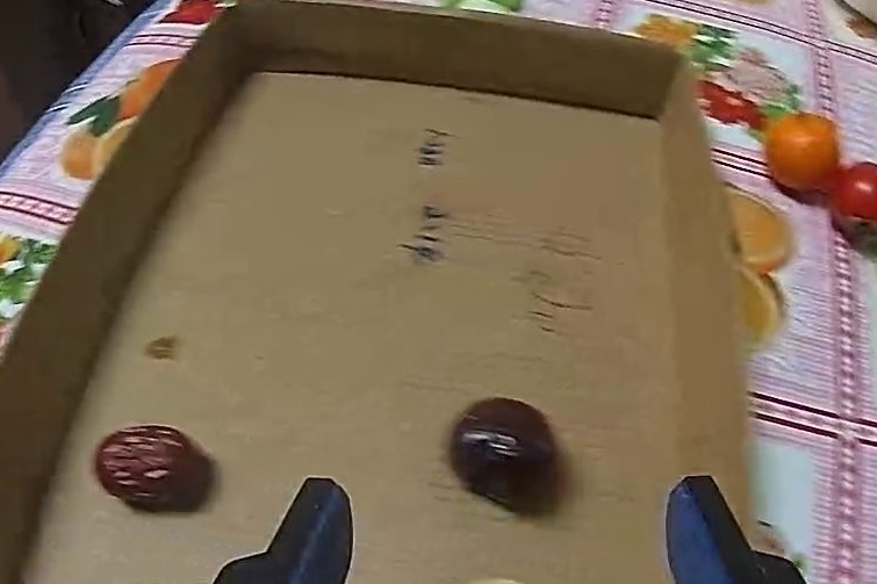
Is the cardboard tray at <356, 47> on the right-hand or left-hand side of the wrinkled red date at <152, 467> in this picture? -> right
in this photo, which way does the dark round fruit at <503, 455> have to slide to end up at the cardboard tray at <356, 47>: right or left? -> left
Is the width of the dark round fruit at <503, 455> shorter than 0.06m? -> yep
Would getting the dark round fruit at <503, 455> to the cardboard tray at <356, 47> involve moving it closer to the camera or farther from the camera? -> farther
